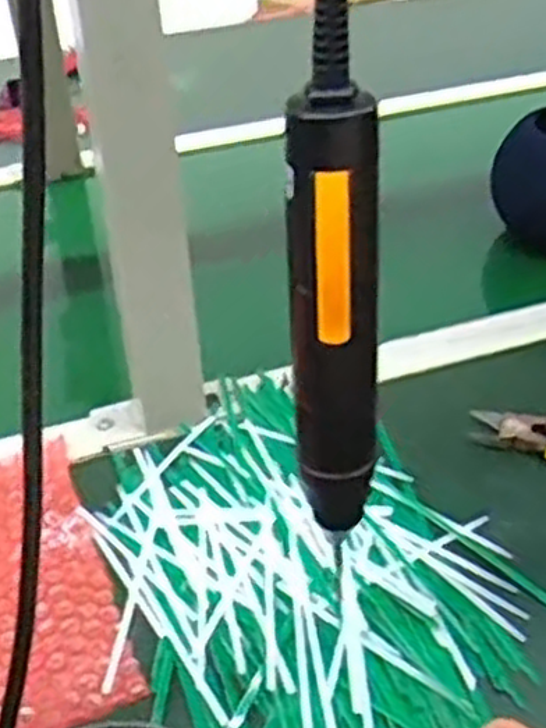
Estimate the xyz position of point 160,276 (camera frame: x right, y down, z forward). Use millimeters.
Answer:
(-66, -52, 560)

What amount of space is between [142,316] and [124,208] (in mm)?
71

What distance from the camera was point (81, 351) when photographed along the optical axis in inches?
44.22

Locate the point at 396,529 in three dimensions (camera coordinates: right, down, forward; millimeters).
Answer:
(68, 91, 521)

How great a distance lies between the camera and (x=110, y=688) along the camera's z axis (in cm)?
44.9

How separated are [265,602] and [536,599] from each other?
14.0cm

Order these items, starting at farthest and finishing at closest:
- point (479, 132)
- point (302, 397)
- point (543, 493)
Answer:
1. point (479, 132)
2. point (543, 493)
3. point (302, 397)

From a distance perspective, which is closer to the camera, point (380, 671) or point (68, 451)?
point (380, 671)

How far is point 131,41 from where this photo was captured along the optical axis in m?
0.482

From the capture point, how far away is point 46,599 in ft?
1.623

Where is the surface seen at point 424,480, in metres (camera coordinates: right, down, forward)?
(0.089, 0.069, 0.556)

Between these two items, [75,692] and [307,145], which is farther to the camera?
[75,692]

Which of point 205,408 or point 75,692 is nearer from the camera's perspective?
point 75,692

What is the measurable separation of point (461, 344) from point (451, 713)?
0.318 m

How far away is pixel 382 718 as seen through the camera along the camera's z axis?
0.426 m

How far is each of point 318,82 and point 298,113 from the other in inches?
0.47

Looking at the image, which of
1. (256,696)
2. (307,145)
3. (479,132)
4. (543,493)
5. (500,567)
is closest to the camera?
(307,145)

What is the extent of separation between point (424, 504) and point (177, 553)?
143 millimetres

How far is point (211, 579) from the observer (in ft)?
1.638

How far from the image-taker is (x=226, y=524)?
1.730 feet

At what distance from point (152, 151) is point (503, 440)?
0.274 meters

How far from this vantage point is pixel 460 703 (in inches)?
17.16

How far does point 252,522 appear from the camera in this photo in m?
0.525
